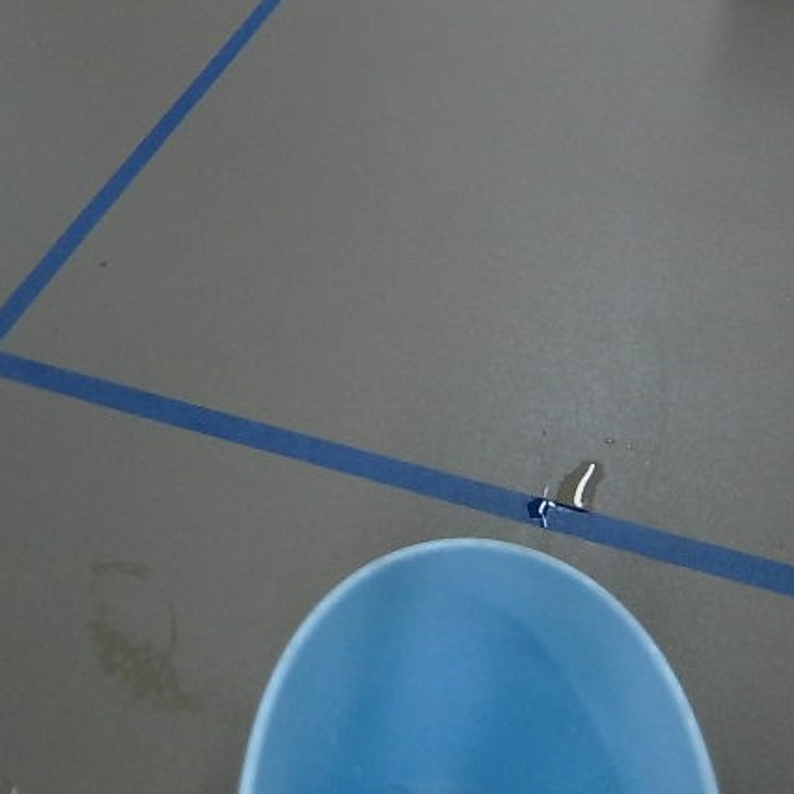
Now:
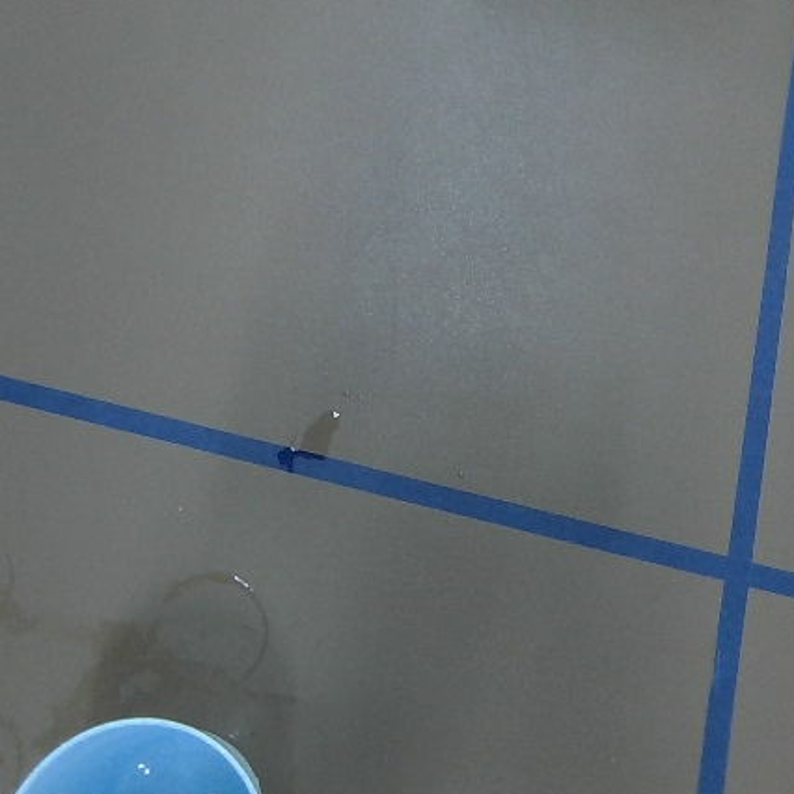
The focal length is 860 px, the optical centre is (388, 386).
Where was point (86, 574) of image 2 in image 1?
[271, 640]
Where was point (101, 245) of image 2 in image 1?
[315, 284]
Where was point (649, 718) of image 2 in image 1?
out of view
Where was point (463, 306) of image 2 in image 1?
[747, 356]
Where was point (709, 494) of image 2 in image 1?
out of view
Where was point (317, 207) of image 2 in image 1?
[559, 257]
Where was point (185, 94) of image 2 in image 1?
[411, 160]
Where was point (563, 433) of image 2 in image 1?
out of view
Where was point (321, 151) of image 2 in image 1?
[560, 209]
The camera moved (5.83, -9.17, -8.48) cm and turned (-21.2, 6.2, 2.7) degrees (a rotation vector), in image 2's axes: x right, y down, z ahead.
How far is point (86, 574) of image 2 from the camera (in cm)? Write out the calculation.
Same point in image 1: (271, 640)
Lens distortion: small
With the camera's turn undone = (271, 640) rotated by (21.2, -6.2, -2.7) degrees = (185, 323)
Disparity in y = 323 − 574 = -251 px
Pixels from centre = 323 − 386 = -63 px
Depth = (focal length × move down − pixels from centre × move ahead) ÷ disparity = (860 × (-9.17) − (-63) × (-8.48)) ÷ (-251) = (-7886.2 − 534.24) ÷ (-251) = -8420.44 ÷ (-251) = 33.5 cm
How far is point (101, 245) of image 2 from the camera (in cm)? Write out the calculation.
Same point in image 1: (315, 284)
Lens distortion: small
With the camera's turn undone = (315, 284) rotated by (21.2, -6.2, -2.7) degrees = (190, -69)
Disparity in y = -69 − 245 = -314 px
Pixels from centre = -69 − 386 = -455 px
Depth = (focal length × move down − pixels from centre × move ahead) ÷ disparity = (860 × (-9.17) − (-455) × (-8.48)) ÷ (-314) = (-7886.2 − 3858.4) ÷ (-314) = -11744.6 ÷ (-314) = 37.4 cm
